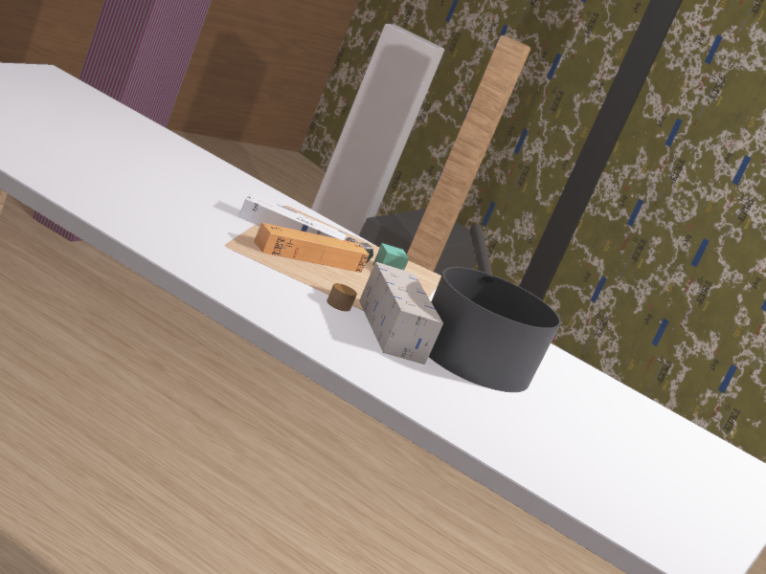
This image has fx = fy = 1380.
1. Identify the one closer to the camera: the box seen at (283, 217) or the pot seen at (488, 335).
the pot
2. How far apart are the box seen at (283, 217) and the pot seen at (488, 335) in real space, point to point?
roughly 0.5 meters
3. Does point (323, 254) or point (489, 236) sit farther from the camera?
point (489, 236)
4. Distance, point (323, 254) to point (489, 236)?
roughly 3.4 meters
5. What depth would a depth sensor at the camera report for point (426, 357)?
roughly 2.1 meters
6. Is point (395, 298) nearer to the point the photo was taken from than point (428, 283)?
yes
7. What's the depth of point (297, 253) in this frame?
roughly 2.3 meters
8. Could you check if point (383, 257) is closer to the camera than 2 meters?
no
